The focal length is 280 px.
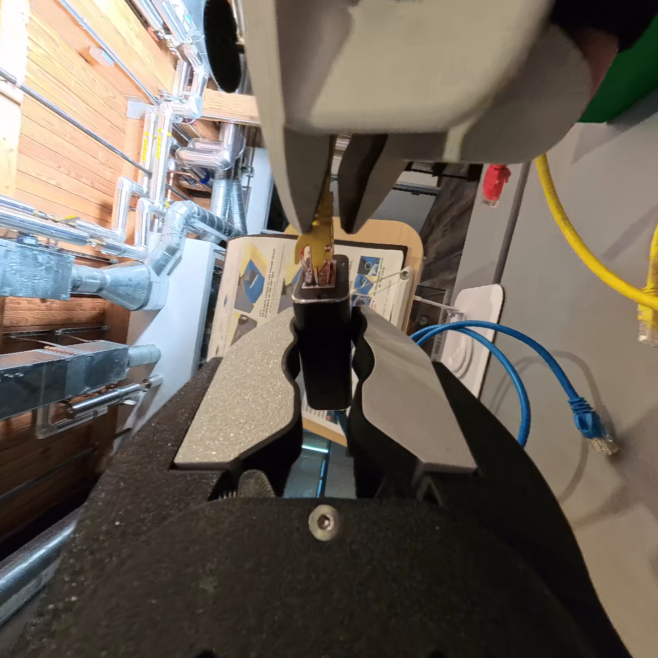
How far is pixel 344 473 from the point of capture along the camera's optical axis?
4.864 m

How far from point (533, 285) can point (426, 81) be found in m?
0.355

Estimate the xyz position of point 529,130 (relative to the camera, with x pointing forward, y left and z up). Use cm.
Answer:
(7.2, -5.2, 5.2)

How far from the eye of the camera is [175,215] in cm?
258.0

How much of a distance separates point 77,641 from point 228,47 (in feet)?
7.637

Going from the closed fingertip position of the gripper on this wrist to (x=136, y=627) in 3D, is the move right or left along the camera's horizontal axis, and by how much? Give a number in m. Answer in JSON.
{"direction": "left", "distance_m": 0.025}

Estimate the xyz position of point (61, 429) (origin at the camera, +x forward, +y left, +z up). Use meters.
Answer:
(2.145, 2.076, -0.779)

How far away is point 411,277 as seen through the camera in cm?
37.2

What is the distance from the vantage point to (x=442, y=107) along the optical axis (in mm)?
46

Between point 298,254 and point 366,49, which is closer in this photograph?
point 366,49

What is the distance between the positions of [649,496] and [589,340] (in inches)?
4.56

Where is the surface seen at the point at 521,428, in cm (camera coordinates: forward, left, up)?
(23.7, -16.5, -8.6)

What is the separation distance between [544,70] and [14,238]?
8.036 ft

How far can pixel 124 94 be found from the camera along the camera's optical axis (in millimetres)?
2660

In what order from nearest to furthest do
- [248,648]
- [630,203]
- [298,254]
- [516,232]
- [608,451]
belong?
[248,648] < [298,254] < [608,451] < [630,203] < [516,232]

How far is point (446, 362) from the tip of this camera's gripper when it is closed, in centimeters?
42.9

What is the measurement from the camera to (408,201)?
414.4cm

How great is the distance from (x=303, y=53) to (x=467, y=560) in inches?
3.93

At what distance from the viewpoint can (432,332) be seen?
284 millimetres

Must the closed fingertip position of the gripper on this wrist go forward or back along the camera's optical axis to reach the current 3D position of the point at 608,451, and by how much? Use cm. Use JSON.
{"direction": "forward", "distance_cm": 4.8}

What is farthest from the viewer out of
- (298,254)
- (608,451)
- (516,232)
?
(516,232)

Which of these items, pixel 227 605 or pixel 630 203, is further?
pixel 630 203

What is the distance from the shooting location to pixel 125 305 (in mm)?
2488

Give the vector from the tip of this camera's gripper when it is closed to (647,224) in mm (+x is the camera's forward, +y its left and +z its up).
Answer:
(62, -238, 69)

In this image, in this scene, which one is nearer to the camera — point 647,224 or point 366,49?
point 366,49

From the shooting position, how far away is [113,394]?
2332 mm

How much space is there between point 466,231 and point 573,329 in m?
2.701
